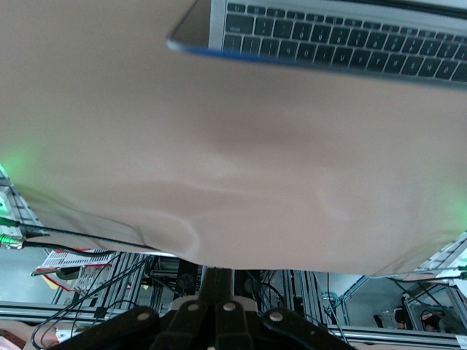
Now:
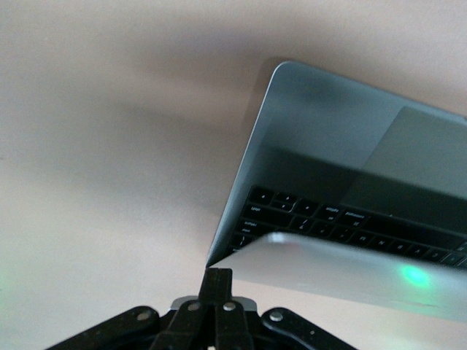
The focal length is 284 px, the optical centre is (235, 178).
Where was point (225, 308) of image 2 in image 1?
on the gripper
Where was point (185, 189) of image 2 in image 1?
out of view
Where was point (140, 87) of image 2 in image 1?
out of view
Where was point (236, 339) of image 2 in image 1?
on the gripper
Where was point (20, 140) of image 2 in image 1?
out of view
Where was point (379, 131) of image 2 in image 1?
out of view
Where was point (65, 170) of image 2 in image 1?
out of view
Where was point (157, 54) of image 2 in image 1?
out of view
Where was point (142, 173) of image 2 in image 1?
out of view
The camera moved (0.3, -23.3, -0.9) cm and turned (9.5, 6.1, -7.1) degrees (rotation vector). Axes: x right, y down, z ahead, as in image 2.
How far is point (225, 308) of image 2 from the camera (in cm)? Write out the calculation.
Match in image 1: it moves with the camera, so can't triangulate
Estimated depth ≈ 11.6 cm
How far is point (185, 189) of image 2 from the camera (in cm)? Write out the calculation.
Match in image 1: out of view, so can't triangulate
Estimated depth ≈ 23.1 cm
